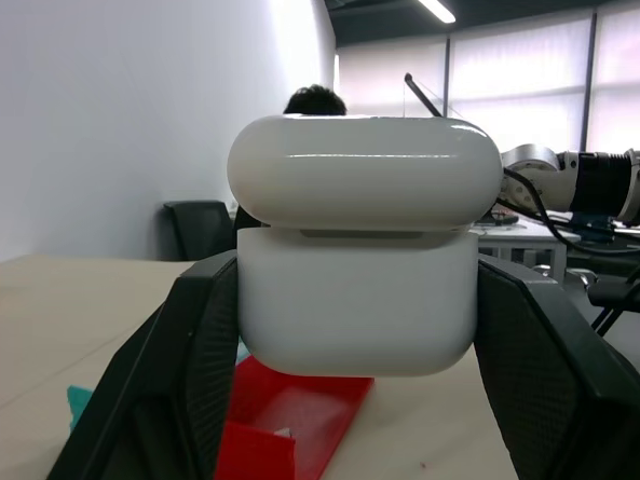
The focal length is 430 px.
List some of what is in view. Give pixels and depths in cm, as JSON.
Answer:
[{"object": "case", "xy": [359, 271], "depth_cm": 8.5}]

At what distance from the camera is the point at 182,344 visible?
6.4cm

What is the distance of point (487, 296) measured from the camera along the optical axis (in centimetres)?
8.5

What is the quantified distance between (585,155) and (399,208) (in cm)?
35.8

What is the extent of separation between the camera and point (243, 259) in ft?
0.294

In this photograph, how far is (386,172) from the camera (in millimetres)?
75

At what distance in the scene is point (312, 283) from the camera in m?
0.086

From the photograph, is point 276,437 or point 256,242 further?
point 276,437

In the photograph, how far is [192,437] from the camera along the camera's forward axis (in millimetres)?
65

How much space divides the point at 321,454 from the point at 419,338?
20.1 centimetres

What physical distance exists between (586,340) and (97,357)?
16.61 inches

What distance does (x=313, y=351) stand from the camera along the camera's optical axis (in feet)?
0.281

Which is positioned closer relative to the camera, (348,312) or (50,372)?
(348,312)

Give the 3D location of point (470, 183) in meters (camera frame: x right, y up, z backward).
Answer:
(0.027, 0.010, -0.075)

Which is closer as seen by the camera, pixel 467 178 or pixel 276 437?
pixel 467 178

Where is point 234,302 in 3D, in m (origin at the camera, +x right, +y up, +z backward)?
(-0.018, -0.013, -0.088)

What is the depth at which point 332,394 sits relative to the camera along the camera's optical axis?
1.051 feet
